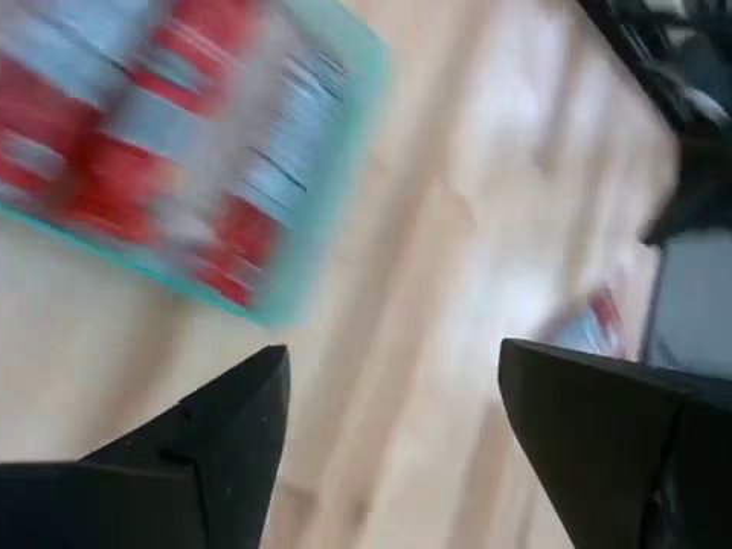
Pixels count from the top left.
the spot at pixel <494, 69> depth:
44.1cm
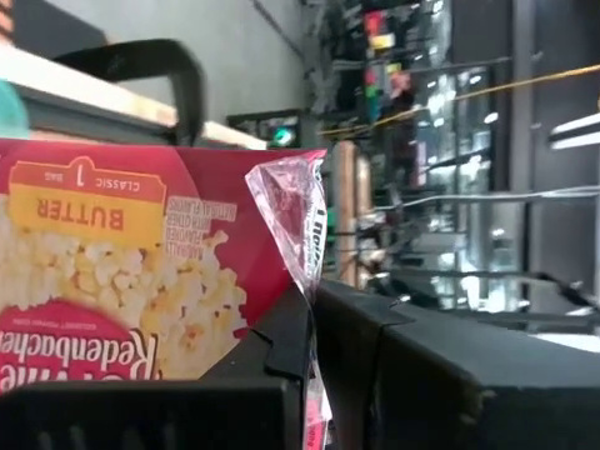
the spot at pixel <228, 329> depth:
11.0cm
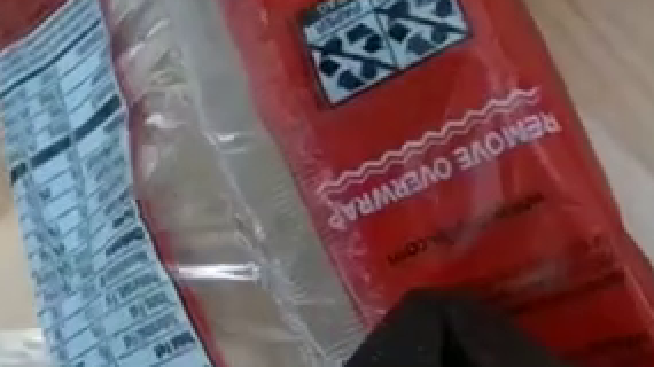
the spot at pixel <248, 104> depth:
12.0cm
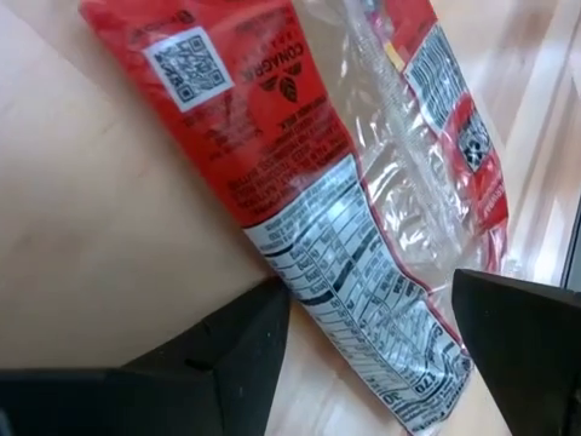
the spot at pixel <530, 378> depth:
6.4cm
